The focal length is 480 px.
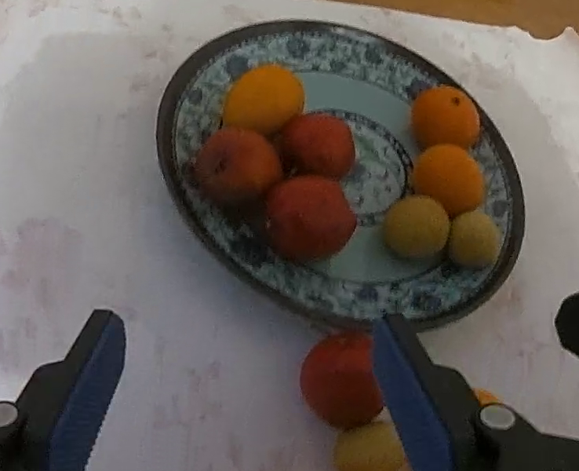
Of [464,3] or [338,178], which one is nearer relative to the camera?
[338,178]

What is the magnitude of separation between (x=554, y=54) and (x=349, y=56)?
0.228 m

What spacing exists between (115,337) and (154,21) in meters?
0.220

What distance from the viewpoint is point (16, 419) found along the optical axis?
0.070 metres

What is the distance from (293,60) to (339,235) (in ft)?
0.390

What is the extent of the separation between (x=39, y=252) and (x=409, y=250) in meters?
0.146

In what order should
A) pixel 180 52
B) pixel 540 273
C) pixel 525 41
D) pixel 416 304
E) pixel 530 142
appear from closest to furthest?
1. pixel 416 304
2. pixel 540 273
3. pixel 180 52
4. pixel 530 142
5. pixel 525 41

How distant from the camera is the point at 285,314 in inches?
7.11

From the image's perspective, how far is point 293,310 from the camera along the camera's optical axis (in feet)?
0.523

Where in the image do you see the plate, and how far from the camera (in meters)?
(423,300), 0.186 meters

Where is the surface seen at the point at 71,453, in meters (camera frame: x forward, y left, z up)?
(0.076, 0.039, -0.042)

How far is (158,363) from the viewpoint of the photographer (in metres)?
0.160

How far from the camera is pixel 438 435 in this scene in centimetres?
7.9

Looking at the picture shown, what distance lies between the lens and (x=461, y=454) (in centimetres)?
7.3

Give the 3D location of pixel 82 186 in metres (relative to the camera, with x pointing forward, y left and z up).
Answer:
(0.186, 0.086, 0.020)

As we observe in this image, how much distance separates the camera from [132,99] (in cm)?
21.7

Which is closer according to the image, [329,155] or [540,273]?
[329,155]

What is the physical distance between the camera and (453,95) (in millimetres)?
221
